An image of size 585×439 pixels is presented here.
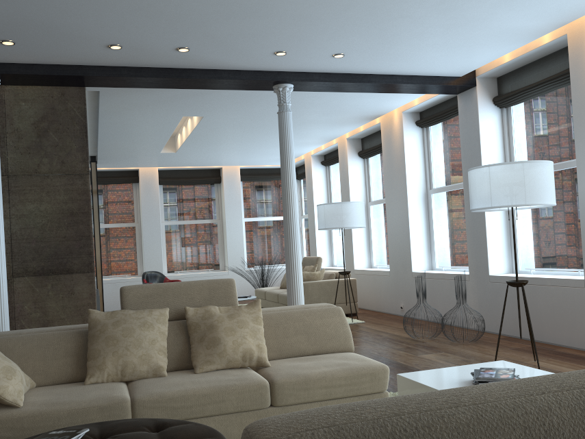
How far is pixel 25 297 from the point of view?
5925 millimetres

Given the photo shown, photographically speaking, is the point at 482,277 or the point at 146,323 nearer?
the point at 146,323

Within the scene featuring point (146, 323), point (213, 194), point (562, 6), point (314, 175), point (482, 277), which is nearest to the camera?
point (146, 323)

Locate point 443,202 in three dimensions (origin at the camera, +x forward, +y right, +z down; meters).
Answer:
(8.56, 2.12, -0.24)

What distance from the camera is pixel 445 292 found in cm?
798

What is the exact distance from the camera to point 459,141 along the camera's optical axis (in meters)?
8.21

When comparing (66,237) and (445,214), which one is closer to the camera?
(66,237)

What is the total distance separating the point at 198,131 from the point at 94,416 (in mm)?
6659

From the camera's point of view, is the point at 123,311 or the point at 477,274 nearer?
the point at 123,311

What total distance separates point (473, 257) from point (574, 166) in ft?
5.42

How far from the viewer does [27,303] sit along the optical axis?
19.4ft

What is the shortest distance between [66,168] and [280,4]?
2.86 meters

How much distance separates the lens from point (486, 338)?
6.74 m

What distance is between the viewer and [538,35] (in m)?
5.82

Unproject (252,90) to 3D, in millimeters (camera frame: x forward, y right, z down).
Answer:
(7163, -476, -1512)

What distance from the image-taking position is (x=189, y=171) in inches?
535

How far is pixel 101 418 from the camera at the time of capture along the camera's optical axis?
320 centimetres

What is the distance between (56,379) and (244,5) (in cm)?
299

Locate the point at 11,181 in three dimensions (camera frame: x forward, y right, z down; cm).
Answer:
(595, -278, -37)

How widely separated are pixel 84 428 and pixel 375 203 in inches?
326

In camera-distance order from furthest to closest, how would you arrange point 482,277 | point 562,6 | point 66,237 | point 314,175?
point 314,175
point 482,277
point 66,237
point 562,6

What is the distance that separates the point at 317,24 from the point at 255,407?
127 inches

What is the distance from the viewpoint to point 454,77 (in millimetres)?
7111
